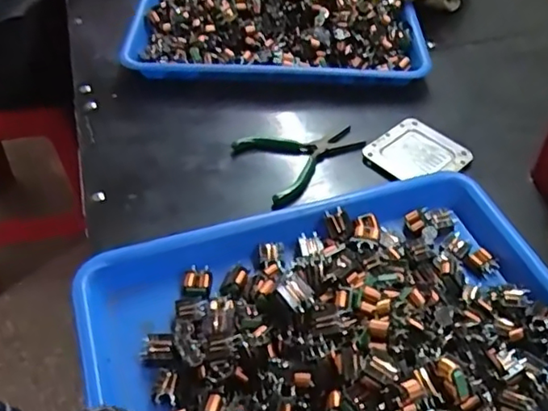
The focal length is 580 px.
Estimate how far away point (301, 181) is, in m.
0.54
